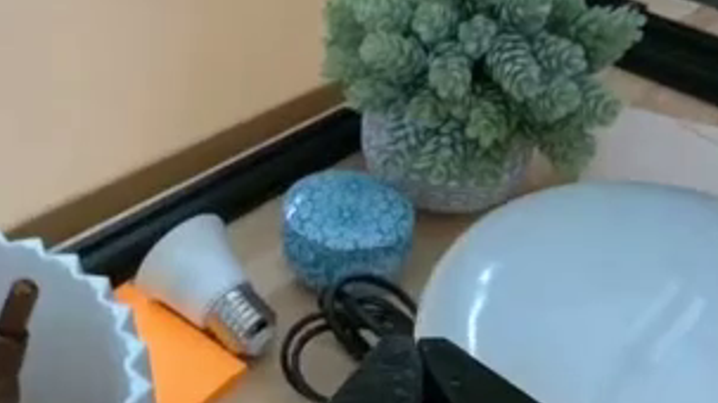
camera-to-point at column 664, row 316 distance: 14.3 centimetres.
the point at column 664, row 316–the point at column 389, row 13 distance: 23.9 centimetres.
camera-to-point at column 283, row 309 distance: 35.2 centimetres.
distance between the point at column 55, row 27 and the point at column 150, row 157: 19.7 centimetres.
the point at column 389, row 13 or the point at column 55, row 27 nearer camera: The point at column 389, row 13.
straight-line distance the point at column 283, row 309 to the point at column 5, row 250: 17.6 centimetres.
